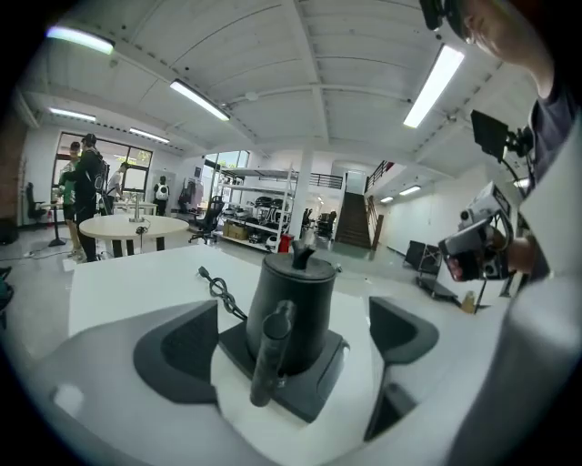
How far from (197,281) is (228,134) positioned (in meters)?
4.235

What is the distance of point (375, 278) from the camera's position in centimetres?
259.3

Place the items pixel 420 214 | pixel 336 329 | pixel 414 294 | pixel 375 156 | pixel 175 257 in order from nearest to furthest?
pixel 336 329 → pixel 175 257 → pixel 414 294 → pixel 375 156 → pixel 420 214

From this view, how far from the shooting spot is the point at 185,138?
2836mm

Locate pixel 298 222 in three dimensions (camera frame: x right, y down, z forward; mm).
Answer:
(82, -255, 3185)

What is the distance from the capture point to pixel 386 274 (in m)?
2.875

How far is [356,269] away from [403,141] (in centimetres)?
301.7

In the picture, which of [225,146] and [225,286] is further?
[225,146]

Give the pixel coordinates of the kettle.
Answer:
[296, 308]

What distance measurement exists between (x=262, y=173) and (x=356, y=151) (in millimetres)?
2249

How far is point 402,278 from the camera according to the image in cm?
276.9

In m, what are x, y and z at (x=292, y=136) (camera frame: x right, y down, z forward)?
(-0.071, -2.393, 2.991)

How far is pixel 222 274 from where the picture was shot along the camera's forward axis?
43.6 cm

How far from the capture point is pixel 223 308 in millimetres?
281

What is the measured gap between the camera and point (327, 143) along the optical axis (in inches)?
107.37

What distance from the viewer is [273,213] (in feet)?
9.016

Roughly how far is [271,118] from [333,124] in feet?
4.177

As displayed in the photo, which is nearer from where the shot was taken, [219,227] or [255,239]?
[255,239]
